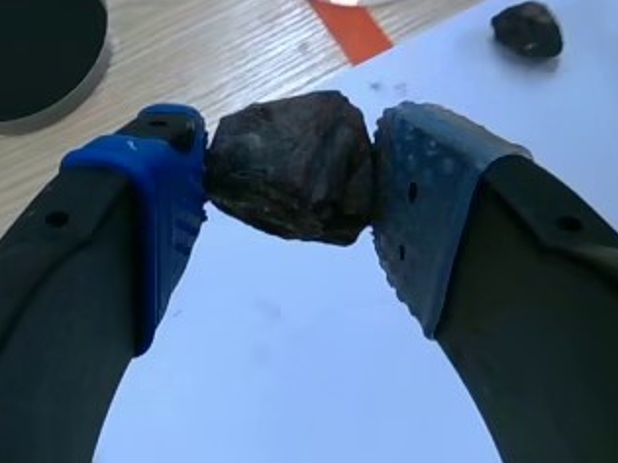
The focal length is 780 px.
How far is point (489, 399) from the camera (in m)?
0.11
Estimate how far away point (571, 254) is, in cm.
9.3
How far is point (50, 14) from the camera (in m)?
0.33
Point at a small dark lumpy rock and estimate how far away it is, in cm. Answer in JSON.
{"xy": [295, 165], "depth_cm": 13.4}
